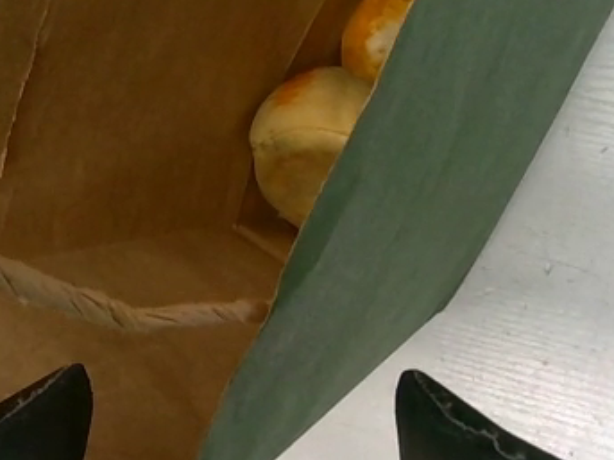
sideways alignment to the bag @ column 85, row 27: 5.0 cm to the left.
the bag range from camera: 20.9 cm.
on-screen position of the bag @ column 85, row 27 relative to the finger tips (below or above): Above.
